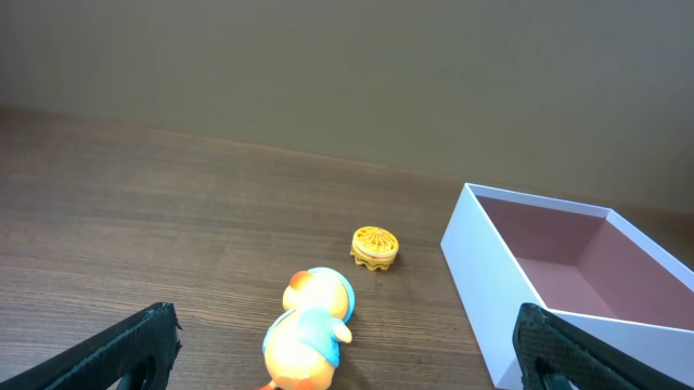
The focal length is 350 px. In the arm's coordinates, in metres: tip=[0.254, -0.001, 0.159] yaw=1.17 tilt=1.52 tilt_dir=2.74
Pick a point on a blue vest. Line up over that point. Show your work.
Blue vest: at (309, 336)
Going straight down, the gripper lands: below the image
Gap right in the image ≈ -0.001 m
Gap up in the image ≈ 0.092 m
Image right, in the arm's axes = (cos(yaw), sin(yaw)) = (cos(1.17), sin(1.17)) = (0.390, 0.921)
Image up, in the arm's axes = (-sin(yaw), cos(yaw)) = (-0.921, 0.390)
Move = gap right × image right + gap up × image up = -0.001 × (0.390, 0.921) + 0.092 × (-0.921, 0.390) = (-0.085, 0.035) m
Goal = tip + move = (0.254, -0.001) + (-0.085, 0.035) = (0.169, 0.034) m
Distance to move = √((-0.085)² + 0.035²) = 0.092 m
Lined up before the move (within 0.02 m)? 0.092 ≥ 0.02, so no
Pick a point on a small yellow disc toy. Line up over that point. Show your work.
Small yellow disc toy: at (375, 246)
Going straight down, the gripper lands: below the image
Gap right in the image ≈ 0.059 m
Gap up in the image ≈ 0.239 m
Image right, in the arm's axes = (cos(yaw), sin(yaw)) = (cos(1.17), sin(1.17)) = (0.390, 0.921)
Image up, in the arm's axes = (-sin(yaw), cos(yaw)) = (-0.921, 0.390)
Move = gap right × image right + gap up × image up = 0.059 × (0.390, 0.921) + 0.239 × (-0.921, 0.390) = (-0.197, 0.148) m
Goal = tip + move = (0.254, -0.001) + (-0.197, 0.148) = (0.057, 0.147) m
Distance to move = √((-0.197)² + 0.148²) = 0.246 m
Lined up before the move (within 0.02 m)? 0.246 ≥ 0.02, so no
